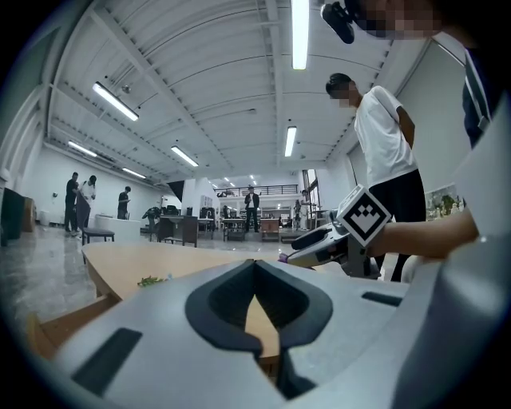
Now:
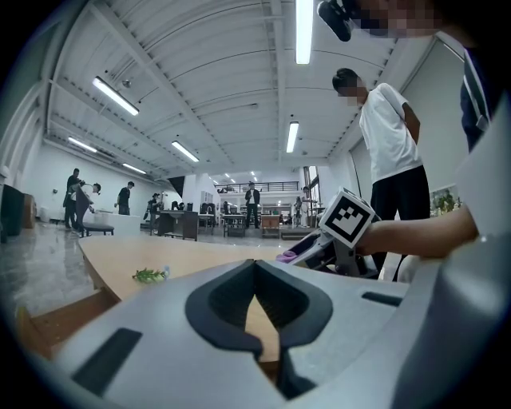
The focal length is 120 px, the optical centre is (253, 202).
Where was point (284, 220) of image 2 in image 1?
[284, 224]
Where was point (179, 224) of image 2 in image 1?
[179, 229]
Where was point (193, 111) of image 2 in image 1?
[192, 116]
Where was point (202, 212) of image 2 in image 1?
[201, 217]
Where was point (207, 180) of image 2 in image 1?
[206, 185]
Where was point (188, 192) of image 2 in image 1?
[188, 197]
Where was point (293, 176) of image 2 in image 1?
[292, 179]
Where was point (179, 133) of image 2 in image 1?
[178, 138]
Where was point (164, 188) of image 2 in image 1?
[164, 193]
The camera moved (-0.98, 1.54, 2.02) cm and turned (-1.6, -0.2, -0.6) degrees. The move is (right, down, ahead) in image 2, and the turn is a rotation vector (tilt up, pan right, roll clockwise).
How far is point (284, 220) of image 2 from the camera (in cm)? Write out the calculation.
Match in image 1: (284, 224)
Lens distortion: small
With the camera's turn undone = (284, 224) rotated by (1.6, 0.2, 0.6) degrees = (284, 221)
Shift in y = 221 − 220 = 1 px, too small to triangulate
Depth by eye ≈ 471.4 cm
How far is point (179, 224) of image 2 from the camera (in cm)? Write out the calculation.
Match in image 1: (179, 229)
Lens distortion: too large to triangulate
Depth by eye ≈ 239.1 cm
